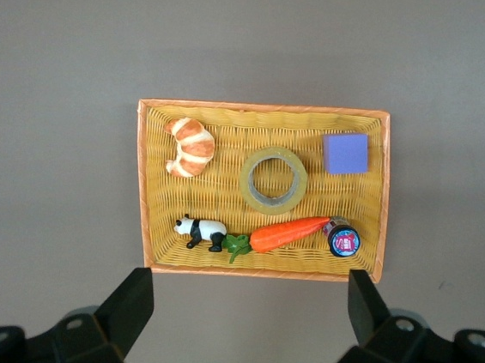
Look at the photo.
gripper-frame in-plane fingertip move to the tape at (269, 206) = 0.7 cm right and 4.2 cm down.
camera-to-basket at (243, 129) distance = 58.1 cm.
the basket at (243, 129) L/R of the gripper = Left.
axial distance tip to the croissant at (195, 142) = 37.8 cm.
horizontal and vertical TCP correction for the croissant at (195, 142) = 11.3 cm left and 6.4 cm up.
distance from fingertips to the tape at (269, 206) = 38.2 cm.
